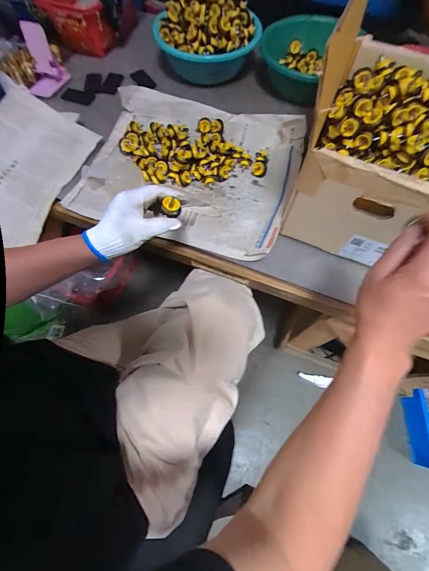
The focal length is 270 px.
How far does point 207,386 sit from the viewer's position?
0.409 m

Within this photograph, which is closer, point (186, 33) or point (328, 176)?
point (328, 176)

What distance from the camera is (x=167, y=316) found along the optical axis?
48.5 cm

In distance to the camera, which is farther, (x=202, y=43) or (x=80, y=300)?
(x=80, y=300)

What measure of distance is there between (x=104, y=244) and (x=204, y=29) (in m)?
0.606

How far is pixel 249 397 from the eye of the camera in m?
0.999

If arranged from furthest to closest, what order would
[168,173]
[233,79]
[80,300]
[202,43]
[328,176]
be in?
[80,300], [233,79], [202,43], [168,173], [328,176]

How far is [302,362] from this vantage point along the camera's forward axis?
995 mm

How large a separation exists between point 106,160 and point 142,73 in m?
0.363

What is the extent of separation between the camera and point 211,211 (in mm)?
557

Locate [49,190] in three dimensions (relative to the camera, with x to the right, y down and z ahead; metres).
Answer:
(-0.350, -0.203, 0.571)

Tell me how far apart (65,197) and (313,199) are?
0.486m

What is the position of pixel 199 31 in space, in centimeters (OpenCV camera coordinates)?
(-3.4, -59.2, 62.7)

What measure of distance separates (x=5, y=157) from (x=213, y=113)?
47.6 cm

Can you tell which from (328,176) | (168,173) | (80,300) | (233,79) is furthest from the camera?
(80,300)

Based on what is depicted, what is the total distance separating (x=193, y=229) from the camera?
1.783ft

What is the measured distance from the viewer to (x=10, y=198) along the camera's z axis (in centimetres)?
57.9

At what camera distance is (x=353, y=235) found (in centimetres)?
45.9

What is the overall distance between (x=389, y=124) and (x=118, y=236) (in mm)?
466

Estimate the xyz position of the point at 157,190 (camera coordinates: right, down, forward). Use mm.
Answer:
(-84, -140, 396)

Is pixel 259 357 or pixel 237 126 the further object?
pixel 259 357

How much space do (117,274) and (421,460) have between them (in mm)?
1213

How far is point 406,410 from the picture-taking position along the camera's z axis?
0.895 meters
